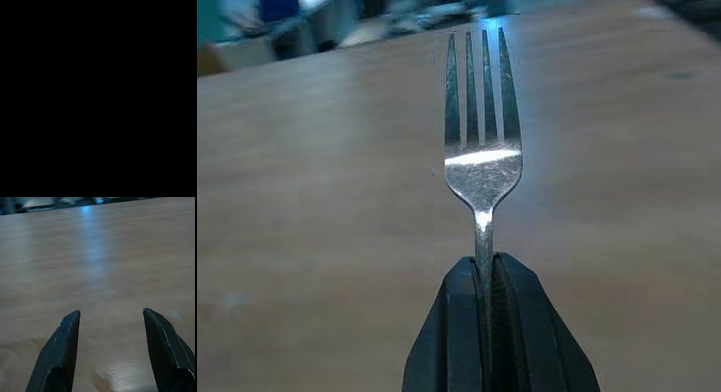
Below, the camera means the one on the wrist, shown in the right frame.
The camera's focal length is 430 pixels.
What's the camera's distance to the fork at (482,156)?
around 12.2 centimeters
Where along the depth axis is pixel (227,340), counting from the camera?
around 18.1 centimeters
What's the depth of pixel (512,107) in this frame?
around 13.9 centimeters
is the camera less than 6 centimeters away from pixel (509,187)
no
